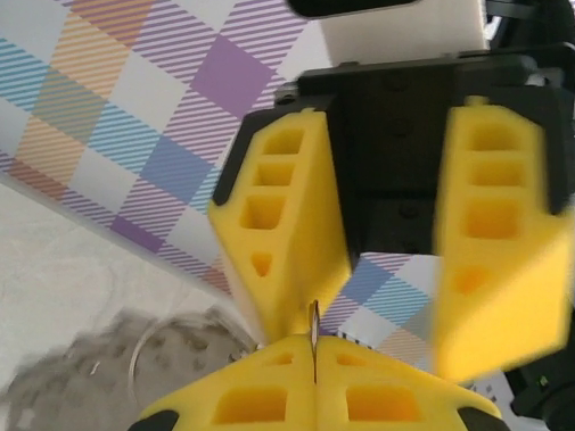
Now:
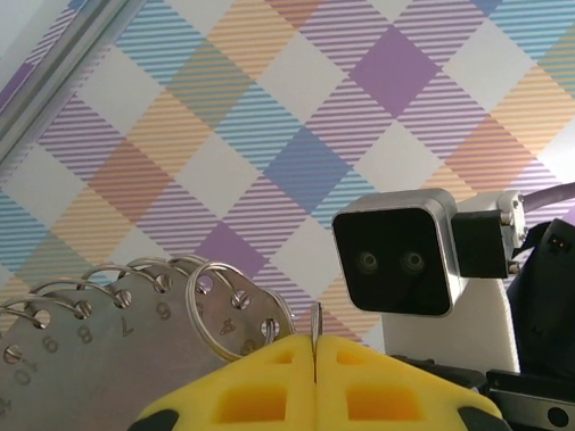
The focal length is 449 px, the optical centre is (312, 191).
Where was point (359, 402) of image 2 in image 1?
on the gripper
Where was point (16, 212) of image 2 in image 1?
[10, 50]
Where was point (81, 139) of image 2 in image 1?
out of view
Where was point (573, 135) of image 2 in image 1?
out of view
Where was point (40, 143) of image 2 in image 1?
out of view
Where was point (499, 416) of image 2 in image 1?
on the gripper
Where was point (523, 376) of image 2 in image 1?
moved
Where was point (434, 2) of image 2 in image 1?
out of view
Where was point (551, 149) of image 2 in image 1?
out of view
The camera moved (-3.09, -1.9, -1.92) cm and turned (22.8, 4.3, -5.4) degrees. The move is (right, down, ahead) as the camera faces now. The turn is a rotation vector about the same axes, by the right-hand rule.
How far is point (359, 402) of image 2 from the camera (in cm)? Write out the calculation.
In image 1: it moves with the camera, so can't triangulate
Depth by eye ≈ 7.1 cm
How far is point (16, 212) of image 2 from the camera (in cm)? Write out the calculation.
In image 1: (10, 50)
Lens distortion: small
Corrected for the turn = (10, 50) rotated by (-22.8, -4.3, 5.4) degrees = (-16, 201)
Parallax in x = -16 - 16 = -32 px
Pixels from centre = -16 - 312 = -328 px
Depth = (focal length * move right - pixels from centre * move ahead) / parallax = (449 * (-3.09) - (-328) * (-1.92)) / (-32) = (-1387.41 - 629.76) / (-32) = -2017.17 / (-32) = 63.0 cm
